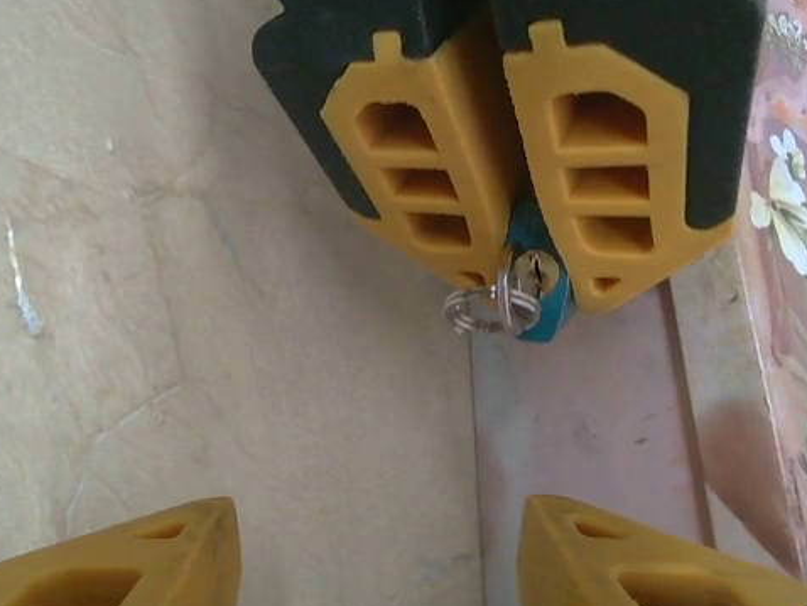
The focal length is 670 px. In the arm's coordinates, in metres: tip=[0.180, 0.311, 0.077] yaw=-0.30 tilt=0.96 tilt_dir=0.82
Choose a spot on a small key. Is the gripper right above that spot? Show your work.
Small key: pixel (515, 289)
Spot straight below the gripper: (229, 530)
Gap right in the image ≈ 0.022 m
Gap up in the image ≈ 0.038 m
Image right, in the arm's axes = (cos(yaw), sin(yaw)) = (cos(-0.30), sin(-0.30)) = (0.955, -0.296)
Image up, in the arm's axes = (-sin(yaw), cos(yaw)) = (0.296, 0.955)
Move = gap right * image right + gap up * image up = 0.022 * (0.955, -0.296) + 0.038 * (0.296, 0.955) = (0.032, 0.030) m
New position = tip + move = (0.180, 0.311) + (0.032, 0.030) = (0.212, 0.341) m
Distance to move = sqrt(0.032^2 + 0.030^2) = 0.044 m
Lined up (within 0.02 m)? 0.044 >= 0.02, so no
